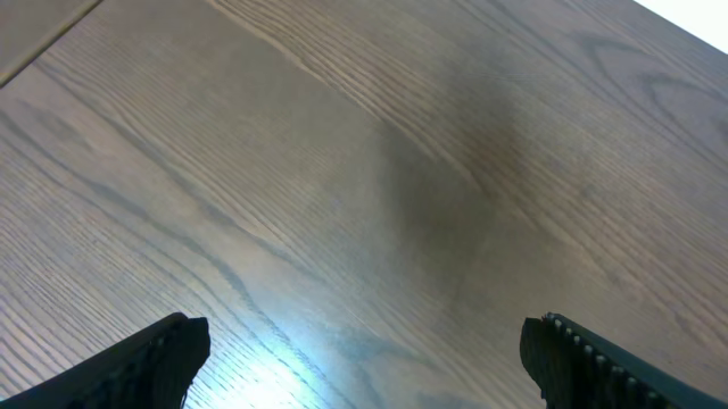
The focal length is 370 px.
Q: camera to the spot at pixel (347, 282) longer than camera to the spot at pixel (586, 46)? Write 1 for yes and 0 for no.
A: 0
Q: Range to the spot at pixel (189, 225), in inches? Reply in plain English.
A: Relative to the camera, the spot at pixel (189, 225) sits at a depth of 15.4 inches.
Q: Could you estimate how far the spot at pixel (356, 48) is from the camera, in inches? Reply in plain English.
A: From where the picture was taken, the spot at pixel (356, 48) is about 17.8 inches away.
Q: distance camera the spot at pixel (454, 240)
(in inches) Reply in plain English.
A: The image puts the spot at pixel (454, 240) at a depth of 15.7 inches.
